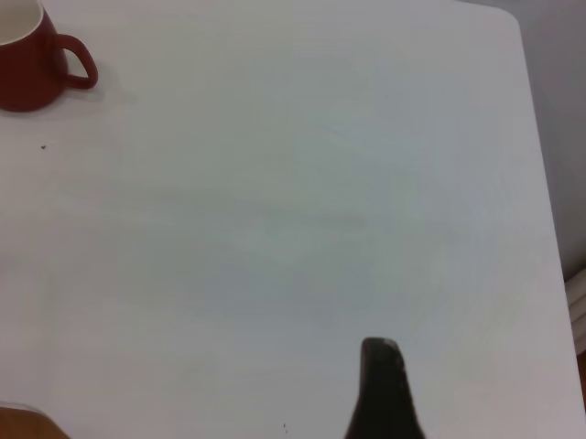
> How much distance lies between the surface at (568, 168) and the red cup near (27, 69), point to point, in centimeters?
around 78.0 cm
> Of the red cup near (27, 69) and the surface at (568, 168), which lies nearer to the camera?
the red cup near (27, 69)
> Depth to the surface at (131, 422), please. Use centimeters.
around 40.1 cm
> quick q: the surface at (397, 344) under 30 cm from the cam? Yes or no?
no
